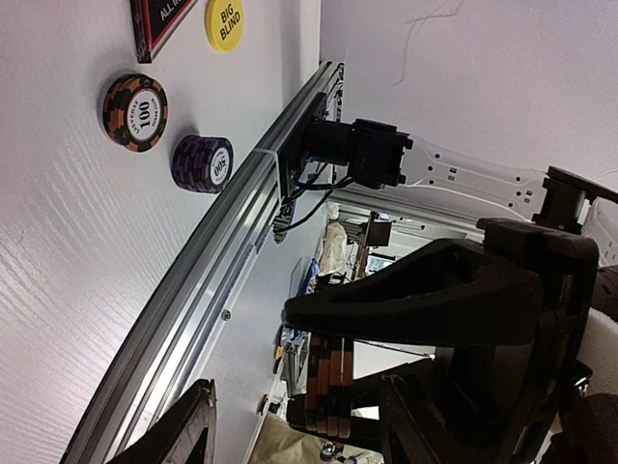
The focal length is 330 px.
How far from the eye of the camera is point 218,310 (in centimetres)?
30.0

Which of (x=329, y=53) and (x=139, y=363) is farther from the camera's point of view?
(x=329, y=53)

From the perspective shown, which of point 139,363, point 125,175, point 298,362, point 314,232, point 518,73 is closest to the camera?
point 125,175

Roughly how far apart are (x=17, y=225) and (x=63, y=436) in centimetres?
13.0

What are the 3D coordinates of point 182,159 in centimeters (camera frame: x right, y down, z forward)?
(-7.8, -4.4, 20.5)

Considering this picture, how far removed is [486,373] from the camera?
10.7cm

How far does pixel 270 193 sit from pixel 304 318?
294 mm

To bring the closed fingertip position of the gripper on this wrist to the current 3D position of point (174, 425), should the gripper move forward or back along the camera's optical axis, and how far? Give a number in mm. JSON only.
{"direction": "back", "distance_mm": 29}

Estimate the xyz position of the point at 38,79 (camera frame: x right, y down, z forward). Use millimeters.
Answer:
(-106, -60, 95)

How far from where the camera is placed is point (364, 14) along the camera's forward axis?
0.46 metres

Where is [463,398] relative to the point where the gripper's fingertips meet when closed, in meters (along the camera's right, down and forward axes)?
(0.070, 0.021, 0.023)

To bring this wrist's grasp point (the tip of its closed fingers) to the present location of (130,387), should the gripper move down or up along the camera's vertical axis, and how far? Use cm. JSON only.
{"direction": "down", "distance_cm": 5.8}

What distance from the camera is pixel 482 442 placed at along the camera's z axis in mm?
89

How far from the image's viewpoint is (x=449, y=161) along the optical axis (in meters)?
0.38

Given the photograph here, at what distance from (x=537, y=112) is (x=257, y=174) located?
0.53m

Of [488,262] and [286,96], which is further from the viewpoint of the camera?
[286,96]

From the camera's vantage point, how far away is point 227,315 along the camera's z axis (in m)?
0.32

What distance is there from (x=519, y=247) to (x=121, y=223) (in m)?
0.20

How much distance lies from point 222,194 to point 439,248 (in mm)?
217

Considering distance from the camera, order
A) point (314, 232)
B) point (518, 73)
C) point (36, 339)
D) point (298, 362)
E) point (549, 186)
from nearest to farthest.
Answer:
point (36, 339)
point (549, 186)
point (518, 73)
point (314, 232)
point (298, 362)

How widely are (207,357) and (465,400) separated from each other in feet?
0.80

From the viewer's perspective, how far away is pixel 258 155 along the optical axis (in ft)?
1.14

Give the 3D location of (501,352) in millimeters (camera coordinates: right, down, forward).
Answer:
(72, 45, 96)

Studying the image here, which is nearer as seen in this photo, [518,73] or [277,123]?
[277,123]

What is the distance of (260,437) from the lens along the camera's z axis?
2.392 ft

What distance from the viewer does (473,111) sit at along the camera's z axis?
52.5 centimetres

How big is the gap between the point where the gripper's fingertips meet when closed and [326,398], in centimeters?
1.0
